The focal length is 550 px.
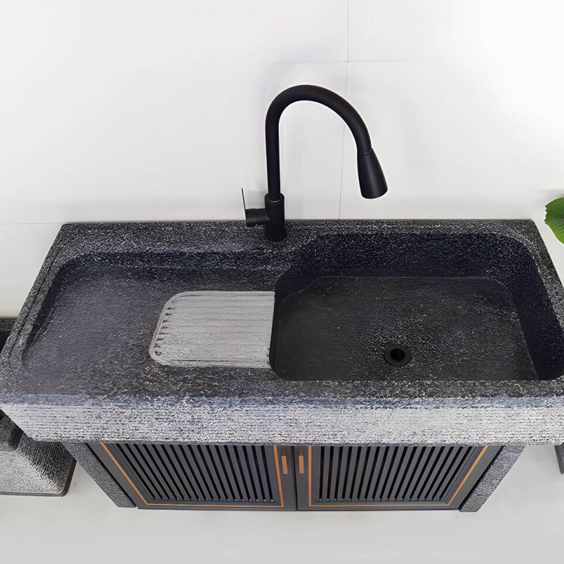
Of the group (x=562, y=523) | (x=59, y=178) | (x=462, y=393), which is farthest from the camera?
(x=562, y=523)

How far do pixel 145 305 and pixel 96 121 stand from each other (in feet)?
1.41

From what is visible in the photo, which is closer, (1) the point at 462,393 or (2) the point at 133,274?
(1) the point at 462,393

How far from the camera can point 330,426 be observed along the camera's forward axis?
112cm

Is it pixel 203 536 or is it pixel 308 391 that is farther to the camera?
pixel 203 536

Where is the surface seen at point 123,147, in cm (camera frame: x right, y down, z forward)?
(-36, -30, 125)

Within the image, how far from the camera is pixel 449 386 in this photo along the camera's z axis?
3.47ft

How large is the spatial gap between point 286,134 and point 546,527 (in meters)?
1.37

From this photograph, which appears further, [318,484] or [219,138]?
[318,484]

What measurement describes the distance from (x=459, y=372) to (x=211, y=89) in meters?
0.83

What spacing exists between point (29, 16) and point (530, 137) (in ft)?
3.45

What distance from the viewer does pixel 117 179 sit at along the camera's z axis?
4.29 ft

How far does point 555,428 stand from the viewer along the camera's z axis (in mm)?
1125

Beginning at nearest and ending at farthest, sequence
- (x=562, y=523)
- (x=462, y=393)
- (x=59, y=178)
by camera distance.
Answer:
(x=462, y=393) < (x=59, y=178) < (x=562, y=523)

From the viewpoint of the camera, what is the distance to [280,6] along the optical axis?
3.43ft

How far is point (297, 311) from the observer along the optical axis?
139 cm

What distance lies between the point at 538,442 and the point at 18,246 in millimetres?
1359

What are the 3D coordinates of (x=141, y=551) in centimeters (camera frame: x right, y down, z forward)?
(-41, 79, 159)

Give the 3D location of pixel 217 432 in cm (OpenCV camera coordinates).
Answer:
(-14, 32, 116)

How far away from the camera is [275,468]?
140 centimetres

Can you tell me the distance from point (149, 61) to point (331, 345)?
29.2 inches

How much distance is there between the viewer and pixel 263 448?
1318mm

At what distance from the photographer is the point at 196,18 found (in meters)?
1.06
